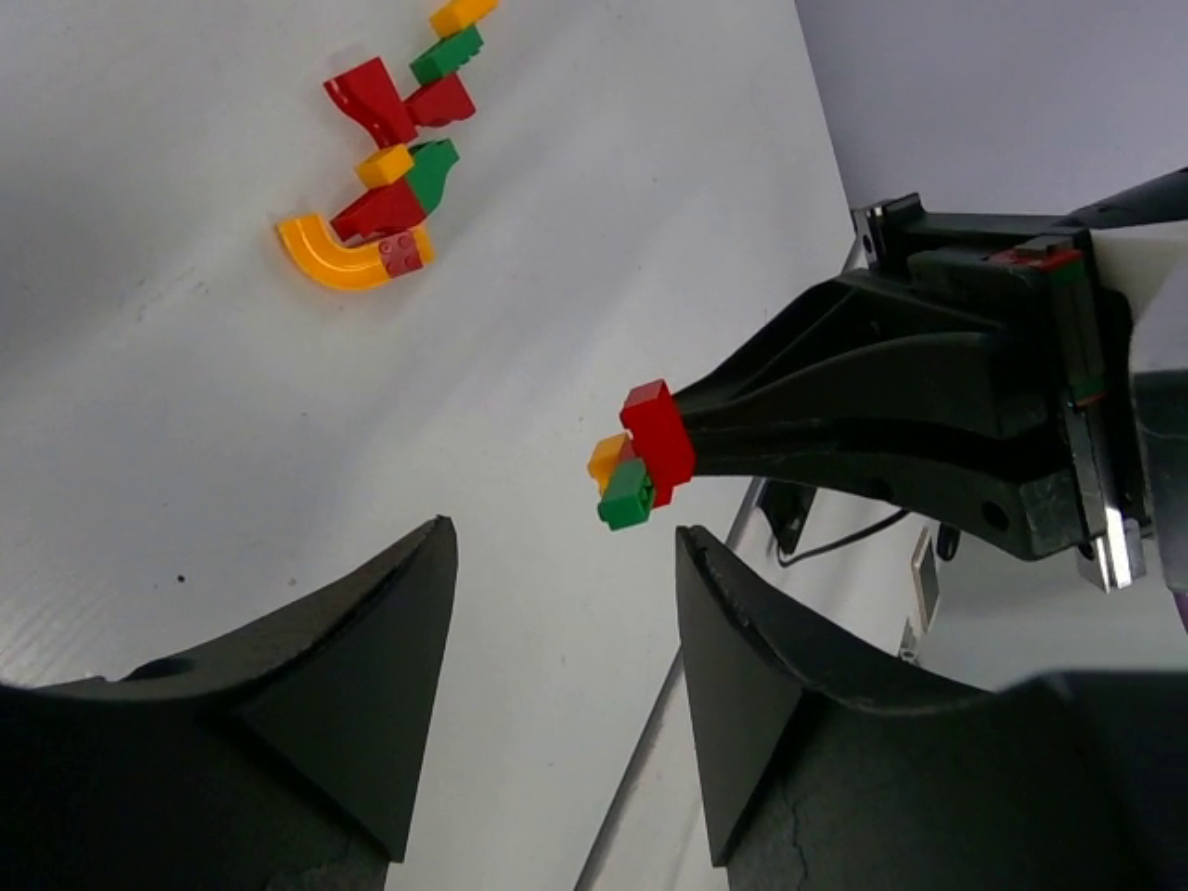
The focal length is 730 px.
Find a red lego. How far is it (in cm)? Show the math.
Position in the image: (364, 93)
Edges: (353, 119), (398, 96)
Apparent size = √((398 - 353)² + (119 - 96)²) = 51 px
Real size ≈ 2.0 cm
Distance = focal length · real size / apparent size = 730 · 2.0 / 51 = 28.6 cm
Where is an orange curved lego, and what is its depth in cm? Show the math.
Position in the image: (340, 268)
Edges: (279, 231), (387, 281)
Apparent size = √((387 - 279)² + (281 - 231)²) = 119 px
Real size ≈ 4.2 cm
Distance = focal length · real size / apparent size = 730 · 4.2 / 119 = 25.8 cm
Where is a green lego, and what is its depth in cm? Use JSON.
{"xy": [455, 51], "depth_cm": 30.7}
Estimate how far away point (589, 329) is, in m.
0.412
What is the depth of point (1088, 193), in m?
0.654
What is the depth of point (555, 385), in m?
0.392
